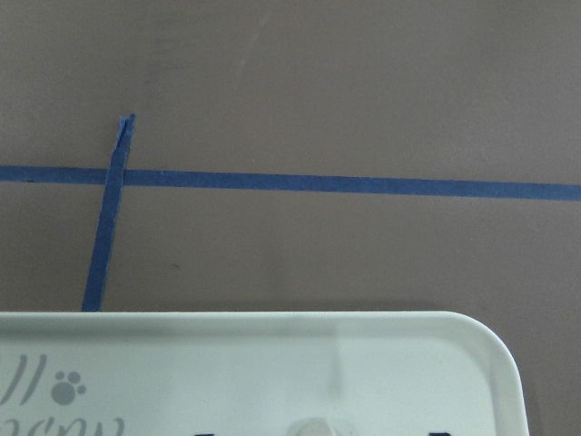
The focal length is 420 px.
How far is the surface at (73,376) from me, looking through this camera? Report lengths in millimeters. 202 millimeters.
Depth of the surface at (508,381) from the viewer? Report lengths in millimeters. 204 millimeters.
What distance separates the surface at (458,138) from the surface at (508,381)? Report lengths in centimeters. 13.4 centimeters.
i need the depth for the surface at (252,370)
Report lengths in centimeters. 20.5 centimeters.
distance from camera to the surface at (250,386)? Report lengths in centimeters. 20.3 centimeters.
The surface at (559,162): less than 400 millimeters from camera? Yes.
